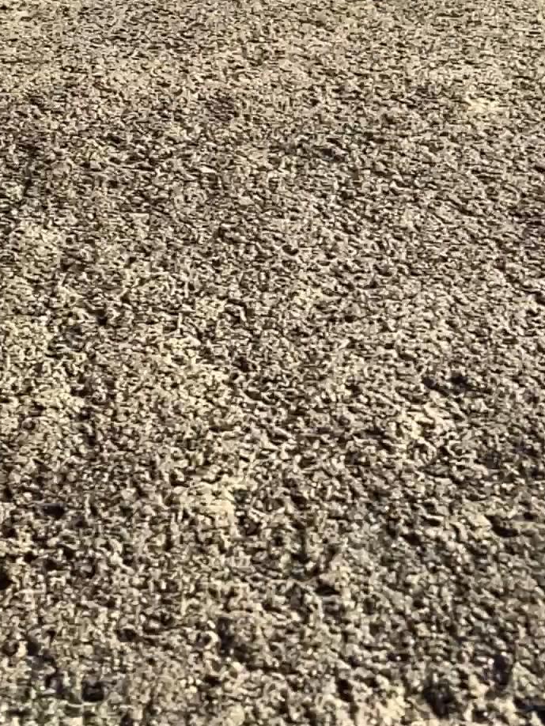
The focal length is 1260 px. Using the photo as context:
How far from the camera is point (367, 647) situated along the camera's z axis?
408 mm

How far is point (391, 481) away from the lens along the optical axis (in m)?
0.48

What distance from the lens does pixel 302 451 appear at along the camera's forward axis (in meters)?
0.50

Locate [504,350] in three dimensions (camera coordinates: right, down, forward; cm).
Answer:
(10, -1, 54)

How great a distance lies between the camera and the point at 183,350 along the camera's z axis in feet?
1.85

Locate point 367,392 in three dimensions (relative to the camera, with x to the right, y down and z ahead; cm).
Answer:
(4, 1, 53)

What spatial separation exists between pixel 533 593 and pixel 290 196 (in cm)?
32

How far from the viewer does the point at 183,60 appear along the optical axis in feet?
2.90

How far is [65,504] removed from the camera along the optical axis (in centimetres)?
48

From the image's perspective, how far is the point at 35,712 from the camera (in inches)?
15.6

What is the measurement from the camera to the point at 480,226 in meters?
0.64

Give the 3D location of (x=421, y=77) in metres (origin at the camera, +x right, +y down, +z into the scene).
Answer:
(0.10, -0.19, 0.83)

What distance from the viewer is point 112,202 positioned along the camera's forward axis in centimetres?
69
